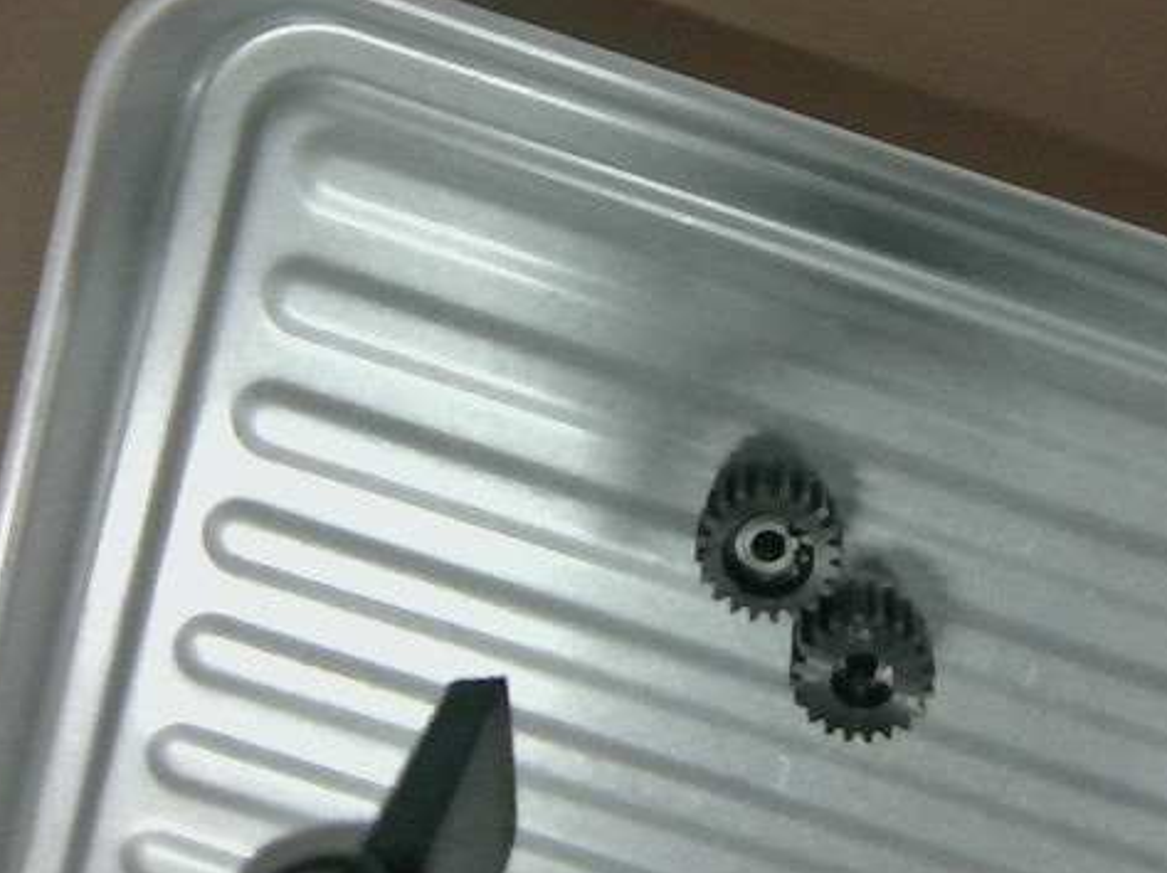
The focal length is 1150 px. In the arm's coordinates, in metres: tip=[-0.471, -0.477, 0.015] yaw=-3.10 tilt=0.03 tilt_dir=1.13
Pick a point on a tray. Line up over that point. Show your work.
Tray: at (331, 193)
Going straight down, the gripper lands at: (837, 679)
Error right in the image: about -0.074 m
Error up in the image: about 0.072 m
Image right, in the arm's axes = (cos(yaw), sin(yaw)) = (cos(-3.10), sin(-3.10)) = (-0.999, -0.042)
Image up, in the arm's axes = (-sin(yaw), cos(yaw)) = (0.042, -0.999)
Move = error right * image right + error up * image up = -0.074 * (-0.999, -0.042) + 0.072 * (0.042, -0.999) = (0.077, -0.069) m
New position = tip + move = (-0.471, -0.477) + (0.077, -0.069) = (-0.394, -0.546) m
Distance to move = sqrt(0.077^2 + (-0.069)^2) = 0.103 m
Lined up before moving (within 0.02 m)? 0.103 >= 0.02, so no
